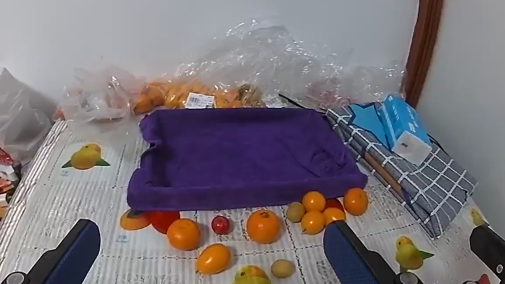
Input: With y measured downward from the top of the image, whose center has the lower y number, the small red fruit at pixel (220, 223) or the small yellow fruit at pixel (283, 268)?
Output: The small red fruit
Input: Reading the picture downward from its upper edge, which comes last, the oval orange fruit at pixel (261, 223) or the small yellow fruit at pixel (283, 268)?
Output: The small yellow fruit
